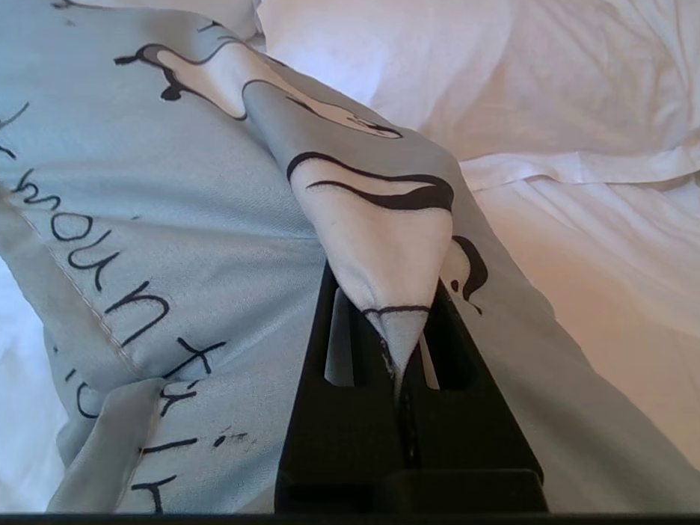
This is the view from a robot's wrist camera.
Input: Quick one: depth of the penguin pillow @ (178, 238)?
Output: Roughly 135 mm from the viewpoint.
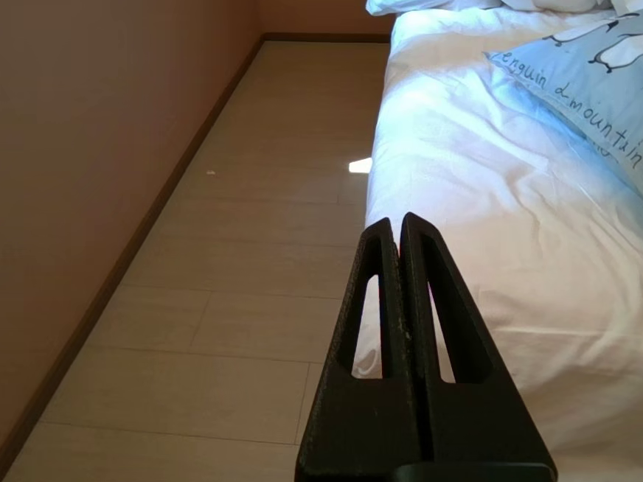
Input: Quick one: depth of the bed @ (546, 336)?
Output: Roughly 485 mm from the viewpoint.
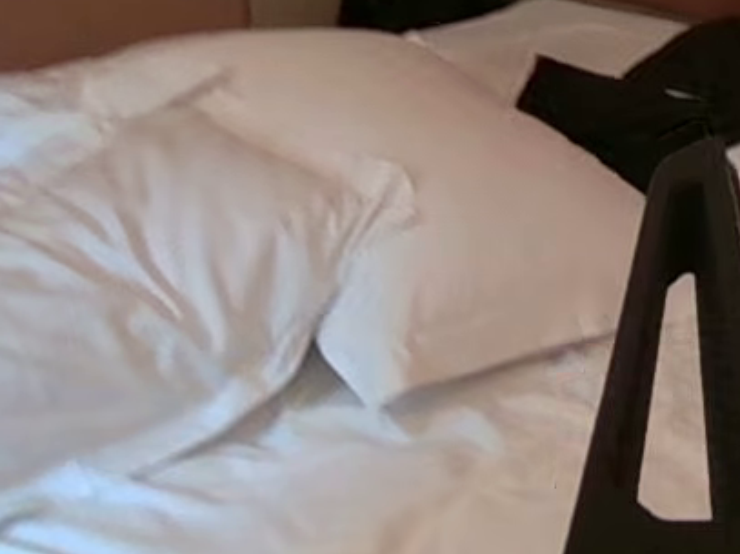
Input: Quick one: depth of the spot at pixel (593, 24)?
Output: Roughly 2024 mm from the viewpoint.
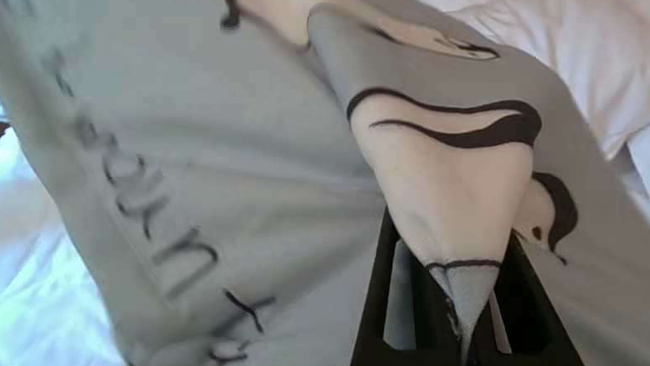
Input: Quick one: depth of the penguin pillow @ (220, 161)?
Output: Roughly 138 mm from the viewpoint.
